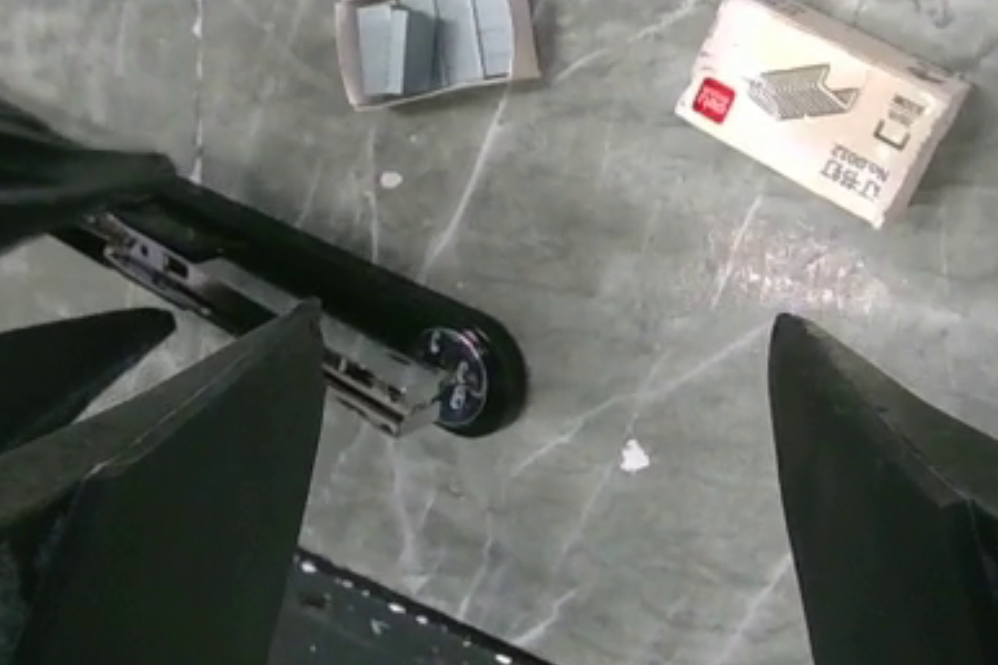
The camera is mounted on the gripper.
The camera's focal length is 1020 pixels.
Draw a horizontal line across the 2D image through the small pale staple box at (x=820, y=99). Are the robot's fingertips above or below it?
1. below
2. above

1.

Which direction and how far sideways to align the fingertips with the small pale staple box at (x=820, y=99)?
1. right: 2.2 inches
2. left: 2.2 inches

1.

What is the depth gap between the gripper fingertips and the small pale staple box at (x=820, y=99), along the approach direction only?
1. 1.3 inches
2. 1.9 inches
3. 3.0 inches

3.

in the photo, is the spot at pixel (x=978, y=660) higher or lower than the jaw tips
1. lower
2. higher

1.

